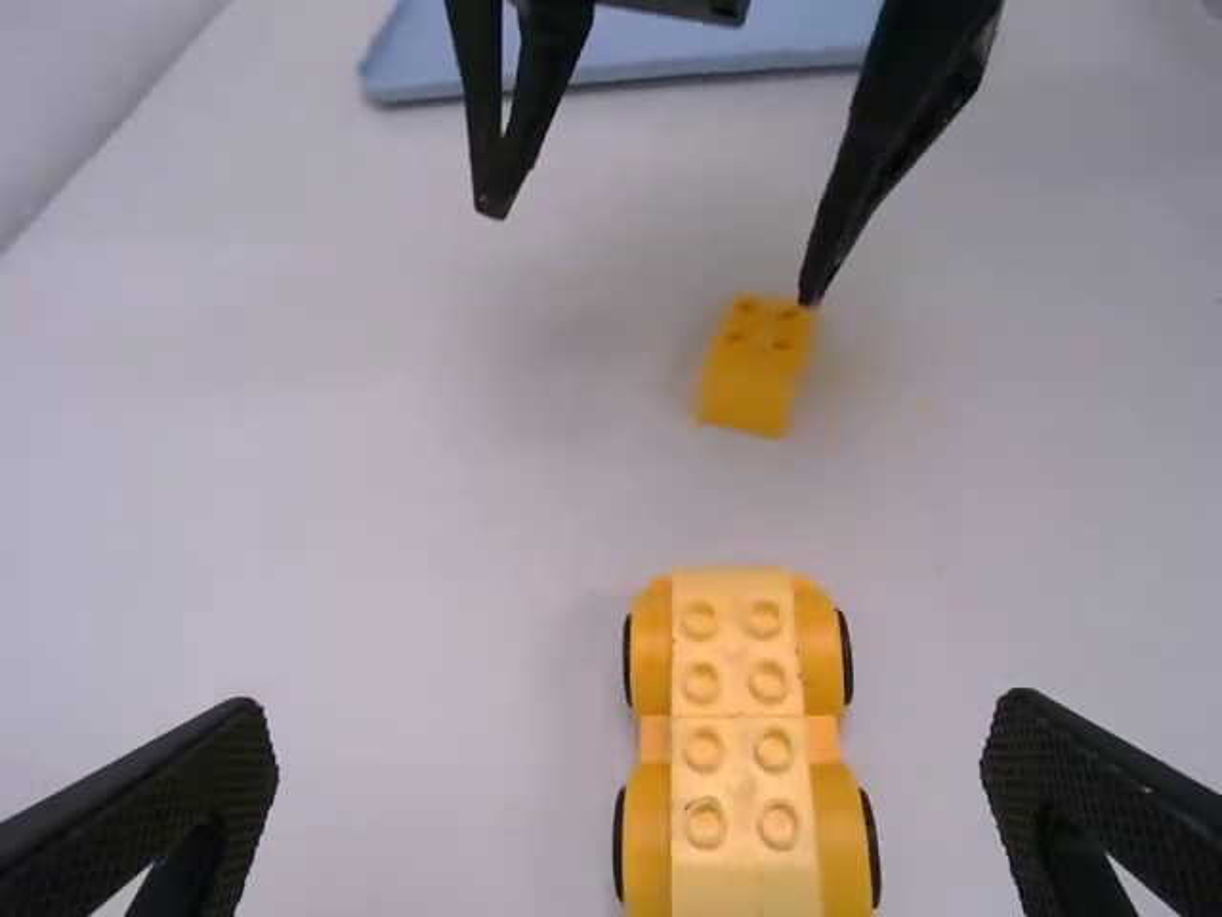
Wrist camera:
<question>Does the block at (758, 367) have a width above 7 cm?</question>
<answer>no</answer>
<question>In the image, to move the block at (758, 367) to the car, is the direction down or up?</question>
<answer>down</answer>
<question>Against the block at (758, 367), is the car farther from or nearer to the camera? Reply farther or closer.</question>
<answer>closer</answer>
